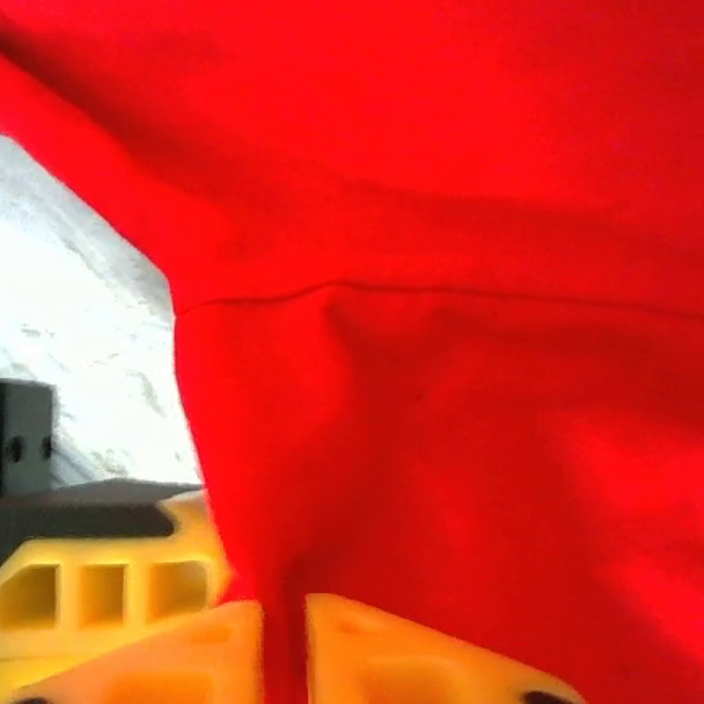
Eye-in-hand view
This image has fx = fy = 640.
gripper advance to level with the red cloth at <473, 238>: 3.9 cm.
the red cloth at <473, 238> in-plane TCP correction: Right by 3.2 cm, up by 4.8 cm.
